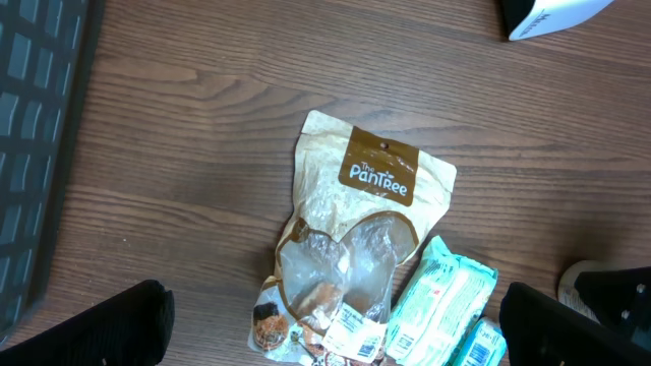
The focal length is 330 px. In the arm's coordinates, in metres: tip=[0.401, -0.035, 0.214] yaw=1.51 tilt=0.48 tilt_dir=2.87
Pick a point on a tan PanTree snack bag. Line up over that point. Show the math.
Tan PanTree snack bag: at (373, 186)
Where the gripper would land: (302, 224)
Error right in the image ≈ 0.061 m
Error up in the image ≈ 0.034 m
Image right, in the arm's axes = (cos(yaw), sin(yaw)) = (cos(1.51), sin(1.51)) = (0.061, 0.998)
Image up, in the arm's axes = (-sin(yaw), cos(yaw)) = (-0.998, 0.061)
Move = error right * image right + error up * image up = 0.061 * (0.061, 0.998) + 0.034 * (-0.998, 0.061) = (-0.030, 0.063) m
New position = tip + move = (0.401, -0.035) + (-0.030, 0.063) = (0.371, 0.028) m
Length of the move = sqrt((-0.030)^2 + 0.063^2) = 0.070 m
Lined up already (within 0.02 m)? 0.070 >= 0.02, so no
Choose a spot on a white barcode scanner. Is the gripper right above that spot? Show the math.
White barcode scanner: at (534, 16)
Where the gripper would land: (302, 224)
Error right in the image ≈ 0.201 m
Error up in the image ≈ 0.185 m
Image right, in the arm's axes = (cos(yaw), sin(yaw)) = (cos(1.51), sin(1.51)) = (0.061, 0.998)
Image up, in the arm's axes = (-sin(yaw), cos(yaw)) = (-0.998, 0.061)
Move = error right * image right + error up * image up = 0.201 * (0.061, 0.998) + 0.185 * (-0.998, 0.061) = (-0.172, 0.212) m
New position = tip + move = (0.401, -0.035) + (-0.172, 0.212) = (0.229, 0.177) m
Length of the move = sqrt((-0.172)^2 + 0.212^2) = 0.273 m
Lined up (within 0.02 m)? 0.273 >= 0.02, so no
